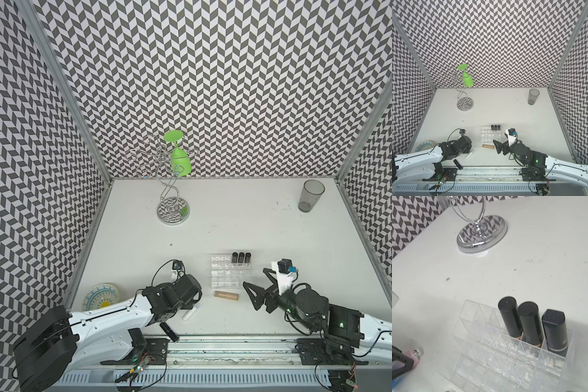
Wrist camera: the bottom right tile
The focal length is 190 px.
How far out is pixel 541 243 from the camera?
1.476 feet

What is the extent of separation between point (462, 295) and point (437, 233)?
1.176ft

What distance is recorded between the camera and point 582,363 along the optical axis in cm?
25.7

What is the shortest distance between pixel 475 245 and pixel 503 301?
0.319 m

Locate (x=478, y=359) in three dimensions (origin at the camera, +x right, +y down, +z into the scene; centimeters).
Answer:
(-1.9, 9.4, 29.1)

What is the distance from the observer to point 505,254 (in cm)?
45.9

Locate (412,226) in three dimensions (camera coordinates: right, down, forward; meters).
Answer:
(-0.321, -0.262, 0.749)

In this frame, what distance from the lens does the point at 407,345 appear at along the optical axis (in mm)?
344

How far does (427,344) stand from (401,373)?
63 mm

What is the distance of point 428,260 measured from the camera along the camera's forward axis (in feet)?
1.804

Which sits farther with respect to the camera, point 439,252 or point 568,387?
point 439,252

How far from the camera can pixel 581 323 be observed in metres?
0.296

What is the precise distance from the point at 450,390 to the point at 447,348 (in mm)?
67

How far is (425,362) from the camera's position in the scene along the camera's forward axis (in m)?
0.308

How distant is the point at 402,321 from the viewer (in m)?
0.392

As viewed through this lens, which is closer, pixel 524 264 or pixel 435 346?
pixel 435 346

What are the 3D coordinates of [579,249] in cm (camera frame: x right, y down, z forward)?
(16.9, -8.1, 40.5)

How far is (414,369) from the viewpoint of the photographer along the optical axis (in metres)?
0.304

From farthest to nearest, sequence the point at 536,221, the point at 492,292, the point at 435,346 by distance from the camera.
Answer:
1. the point at 536,221
2. the point at 492,292
3. the point at 435,346

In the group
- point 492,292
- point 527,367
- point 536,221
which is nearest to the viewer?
point 527,367

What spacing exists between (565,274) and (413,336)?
0.302 metres

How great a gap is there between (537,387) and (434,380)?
14.7 cm
